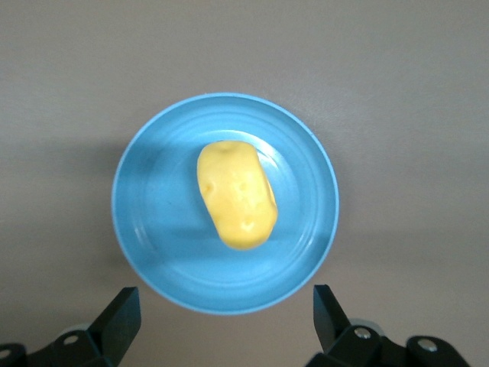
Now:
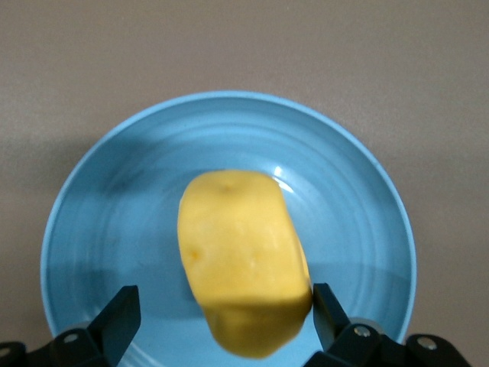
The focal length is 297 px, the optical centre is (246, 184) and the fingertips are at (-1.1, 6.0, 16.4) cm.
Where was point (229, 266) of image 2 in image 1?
[227, 192]
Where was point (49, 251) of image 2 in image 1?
[117, 204]
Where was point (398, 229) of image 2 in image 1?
[328, 177]
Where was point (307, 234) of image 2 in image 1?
[275, 182]
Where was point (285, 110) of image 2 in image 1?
[257, 103]
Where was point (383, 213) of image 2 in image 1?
[319, 167]
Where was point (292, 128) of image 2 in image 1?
[263, 115]
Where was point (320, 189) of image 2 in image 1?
[282, 153]
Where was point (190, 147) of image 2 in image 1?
[200, 128]
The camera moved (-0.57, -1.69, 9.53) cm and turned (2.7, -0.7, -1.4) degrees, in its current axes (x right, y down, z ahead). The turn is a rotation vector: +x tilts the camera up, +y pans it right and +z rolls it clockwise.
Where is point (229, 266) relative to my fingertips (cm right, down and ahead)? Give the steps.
Match in image 1: (227, 192)
Lens distortion: small
Corrected for the turn = (227, 192) rotated by (-2.7, 0.7, 1.4) degrees = (230, 206)
Shift in y = 206 - 266 = -60 px
Pixels from centre = 206 - 184 = 22 px
Depth = (focal length × move down - pixels from centre × move ahead) / shift = (297 × (-1.69) - 22 × 9.53) / (-60) = (-501.93 - 209.66) / (-60) = -711.59 / (-60) = 11.9 cm
Right of the camera = (x - centre x) × depth / focal length = (229 - 246) × 11.9 / 297 = -0.7 cm
Down from the camera = (y - centre y) × depth / focal length = (266 - 184) × 11.9 / 297 = 3.3 cm
From the fingertips = (right, down, depth) - fingertips = (-0.7, 3.3, 11.9) - (-1.1, 6.0, 16.4) = (0.4, -2.7, -4.5) cm
Between the fingers? no
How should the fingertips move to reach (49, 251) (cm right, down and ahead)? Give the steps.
Match in image 1: (117, 204)
Lens distortion: small
Corrected for the turn = (117, 204) rotated by (-2.7, 0.7, 1.4) degrees = (120, 215)
Shift in x = 120 - 49 = 71 px
Pixels from centre = 120 - 246 = -126 px
Depth = (focal length × move right - pixels from centre × move ahead) / shift = (297 × (-0.57) - (-126) × 9.53) / 71 = (-169.29 - (-1200.78)) / 71 = 1031.49 / 71 = 14.5 cm
Right of the camera ≈ -9.8 cm
Down from the camera ≈ 3.3 cm
From the fingertips = (right, down, depth) - fingertips = (-9.8, 3.3, 14.5) - (-1.1, 6.0, 16.4) = (-8.7, -2.7, -1.9) cm
Between the fingers? no
